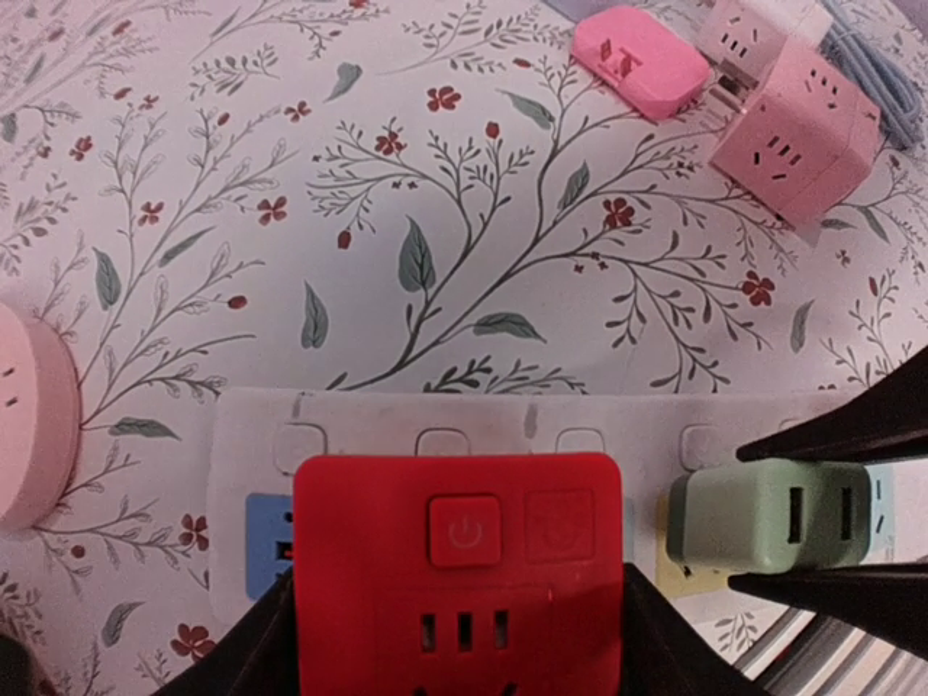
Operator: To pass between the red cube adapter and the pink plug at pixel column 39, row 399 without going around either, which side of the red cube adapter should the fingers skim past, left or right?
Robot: left
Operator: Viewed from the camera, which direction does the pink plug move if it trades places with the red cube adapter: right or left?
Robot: right
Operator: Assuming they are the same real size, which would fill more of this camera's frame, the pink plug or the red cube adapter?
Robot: the red cube adapter
